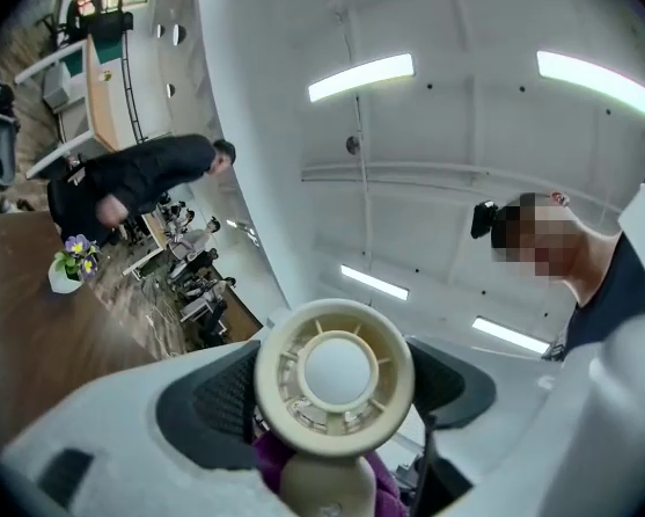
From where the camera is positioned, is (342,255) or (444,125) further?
(342,255)

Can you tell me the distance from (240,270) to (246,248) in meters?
1.134

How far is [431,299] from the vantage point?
2.629 metres

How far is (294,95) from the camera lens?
2.444m

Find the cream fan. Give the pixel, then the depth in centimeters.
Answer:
[336,372], 7.8 centimeters

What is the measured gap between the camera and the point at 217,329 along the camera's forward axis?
10.465ft

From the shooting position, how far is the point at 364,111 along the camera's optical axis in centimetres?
199.7

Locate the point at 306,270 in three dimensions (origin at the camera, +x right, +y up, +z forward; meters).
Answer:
(-0.380, -0.285, 4.076)

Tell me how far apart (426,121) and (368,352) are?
2570 mm

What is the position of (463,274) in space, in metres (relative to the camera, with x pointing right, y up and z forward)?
(2.023, -0.232, 2.086)

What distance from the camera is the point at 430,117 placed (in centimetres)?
152.2

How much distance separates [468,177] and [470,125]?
0.607 m

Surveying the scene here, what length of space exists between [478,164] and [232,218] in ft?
23.087

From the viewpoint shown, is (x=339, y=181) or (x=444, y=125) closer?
(x=444, y=125)

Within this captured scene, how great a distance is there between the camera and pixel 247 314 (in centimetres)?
434.5

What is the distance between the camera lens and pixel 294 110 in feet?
8.515

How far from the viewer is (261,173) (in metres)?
2.628

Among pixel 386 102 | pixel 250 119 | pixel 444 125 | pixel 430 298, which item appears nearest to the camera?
pixel 444 125
